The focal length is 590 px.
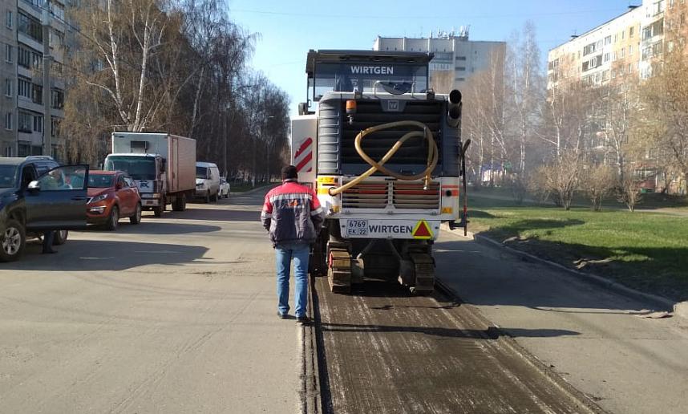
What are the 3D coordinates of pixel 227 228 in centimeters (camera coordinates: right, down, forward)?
(-380, 69, 1928)

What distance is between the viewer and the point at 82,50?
3622 centimetres

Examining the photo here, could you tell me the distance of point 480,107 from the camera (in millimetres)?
53031

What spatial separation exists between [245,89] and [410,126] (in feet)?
154

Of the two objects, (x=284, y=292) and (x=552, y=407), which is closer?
(x=552, y=407)

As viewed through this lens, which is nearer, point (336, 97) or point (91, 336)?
point (91, 336)

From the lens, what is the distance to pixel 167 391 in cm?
479

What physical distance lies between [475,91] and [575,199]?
16657 mm

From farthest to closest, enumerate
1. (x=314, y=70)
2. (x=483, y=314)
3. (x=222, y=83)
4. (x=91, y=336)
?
(x=222, y=83)
(x=314, y=70)
(x=483, y=314)
(x=91, y=336)

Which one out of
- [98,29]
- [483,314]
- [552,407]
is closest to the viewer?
[552,407]

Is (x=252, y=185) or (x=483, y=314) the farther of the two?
(x=252, y=185)

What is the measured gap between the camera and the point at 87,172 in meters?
12.8

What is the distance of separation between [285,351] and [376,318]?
1.77 m

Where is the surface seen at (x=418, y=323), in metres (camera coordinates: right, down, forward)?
(0.91, 1.42, 7.22)

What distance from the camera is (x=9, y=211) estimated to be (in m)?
10.8

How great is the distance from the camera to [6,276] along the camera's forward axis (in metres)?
9.69

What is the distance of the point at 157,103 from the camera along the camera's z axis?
3650 centimetres

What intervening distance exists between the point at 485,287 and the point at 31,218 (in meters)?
8.66

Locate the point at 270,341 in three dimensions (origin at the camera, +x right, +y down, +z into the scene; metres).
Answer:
(-0.79, 1.44, 6.34)

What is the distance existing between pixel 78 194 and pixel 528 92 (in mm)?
45209

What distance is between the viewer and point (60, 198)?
12023mm

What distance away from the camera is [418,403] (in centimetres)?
468

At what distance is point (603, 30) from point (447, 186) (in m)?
77.0
